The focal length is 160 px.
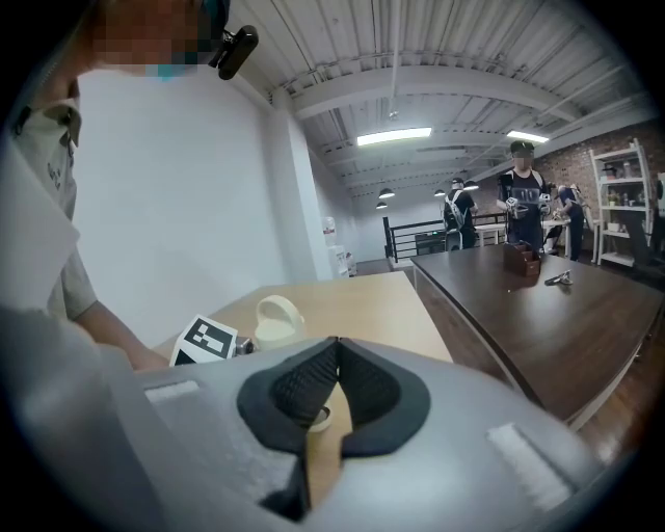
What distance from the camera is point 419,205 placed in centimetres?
418.1

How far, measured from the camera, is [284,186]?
1325mm

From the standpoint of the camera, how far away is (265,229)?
46.27 inches

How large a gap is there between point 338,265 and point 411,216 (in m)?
3.380

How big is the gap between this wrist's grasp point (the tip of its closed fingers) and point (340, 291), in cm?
68.7

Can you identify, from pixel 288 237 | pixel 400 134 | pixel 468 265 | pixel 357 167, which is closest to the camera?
pixel 468 265

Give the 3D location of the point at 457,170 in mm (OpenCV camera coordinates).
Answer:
(3344, -2555, 3395)

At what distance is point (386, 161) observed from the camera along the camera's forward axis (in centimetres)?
349.3

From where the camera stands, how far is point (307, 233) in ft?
4.568

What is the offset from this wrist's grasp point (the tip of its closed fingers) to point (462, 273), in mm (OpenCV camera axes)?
(594, 0, 518)

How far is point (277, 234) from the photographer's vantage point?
132.3cm

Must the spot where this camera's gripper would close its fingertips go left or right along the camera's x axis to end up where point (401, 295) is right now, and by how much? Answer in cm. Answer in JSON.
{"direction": "right", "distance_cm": 25.7}

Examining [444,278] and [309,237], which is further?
[309,237]

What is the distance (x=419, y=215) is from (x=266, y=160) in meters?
4.324

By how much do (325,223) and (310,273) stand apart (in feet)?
2.697

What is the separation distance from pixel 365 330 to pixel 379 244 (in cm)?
431.5

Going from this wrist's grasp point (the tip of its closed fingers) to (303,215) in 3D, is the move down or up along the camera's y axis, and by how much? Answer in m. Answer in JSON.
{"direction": "up", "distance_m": 0.474}

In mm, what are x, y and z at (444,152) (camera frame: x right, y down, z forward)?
(2356, -2444, 2669)

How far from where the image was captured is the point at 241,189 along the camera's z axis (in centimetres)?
94.9

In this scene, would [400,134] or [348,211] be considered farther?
[348,211]

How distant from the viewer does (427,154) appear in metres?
2.820

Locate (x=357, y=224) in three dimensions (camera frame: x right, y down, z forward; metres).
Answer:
(0.587, -1.086, 4.462)

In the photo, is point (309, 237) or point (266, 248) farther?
point (309, 237)

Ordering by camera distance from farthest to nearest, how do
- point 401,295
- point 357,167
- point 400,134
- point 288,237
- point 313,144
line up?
1. point 357,167
2. point 313,144
3. point 400,134
4. point 288,237
5. point 401,295

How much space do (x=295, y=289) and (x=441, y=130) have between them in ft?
12.026

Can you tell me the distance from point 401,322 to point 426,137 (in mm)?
3765

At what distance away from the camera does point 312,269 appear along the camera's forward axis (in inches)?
57.18
